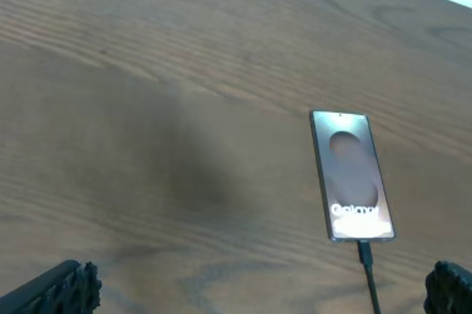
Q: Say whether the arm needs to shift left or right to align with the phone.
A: right
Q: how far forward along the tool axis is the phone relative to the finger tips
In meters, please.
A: 0.340
